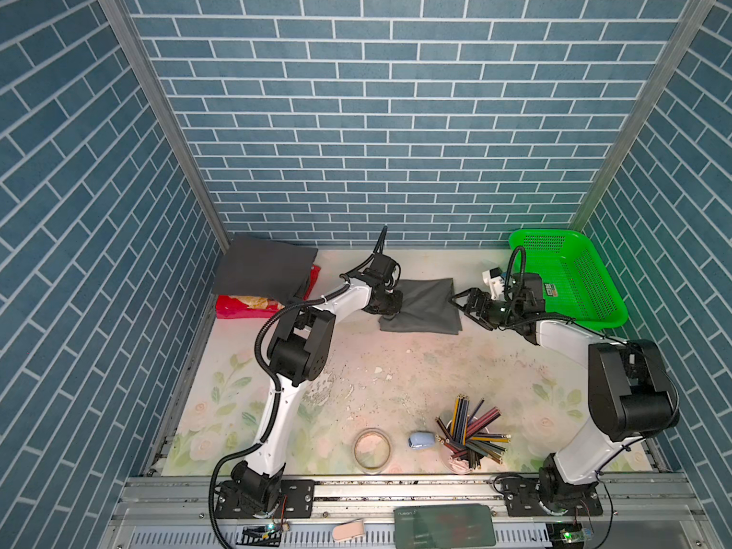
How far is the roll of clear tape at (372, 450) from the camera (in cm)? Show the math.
Endpoints: (353, 450), (392, 450)
True size ≈ 9.1 cm
Size in the image = 392 - 353 = 39 px
Focal length ≈ 350 px
Depth = focal length × true size / size in the image = 350 × 9.1 / 39 = 81.7 cm
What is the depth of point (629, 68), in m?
0.833
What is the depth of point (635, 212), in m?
0.931
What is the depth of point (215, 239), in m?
1.199
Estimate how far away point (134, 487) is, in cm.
78.1
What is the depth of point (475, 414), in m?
0.746
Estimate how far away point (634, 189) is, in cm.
93.8
